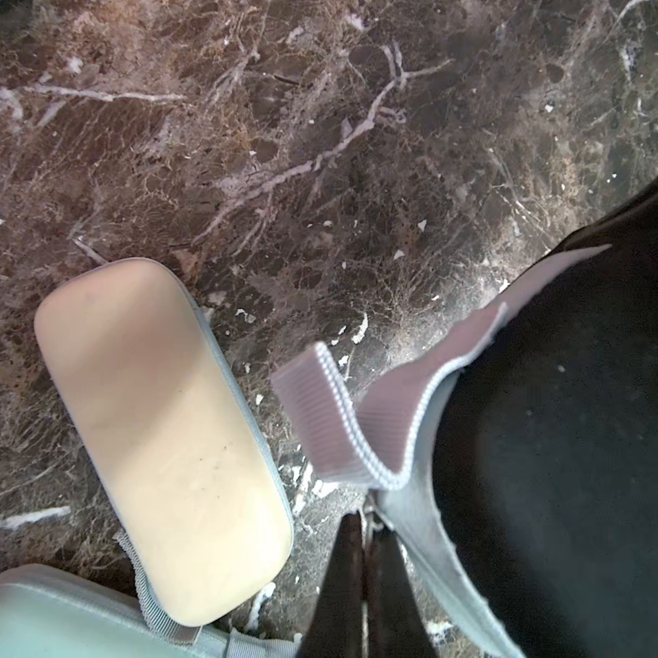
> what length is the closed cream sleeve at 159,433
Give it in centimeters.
approx. 17.3 centimeters
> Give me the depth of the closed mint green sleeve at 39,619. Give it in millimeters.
approx. 173 millimeters
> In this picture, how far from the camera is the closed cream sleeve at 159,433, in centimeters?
approx. 18.4 centimeters
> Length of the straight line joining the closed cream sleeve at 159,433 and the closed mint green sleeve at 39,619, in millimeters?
approx. 95 millimeters
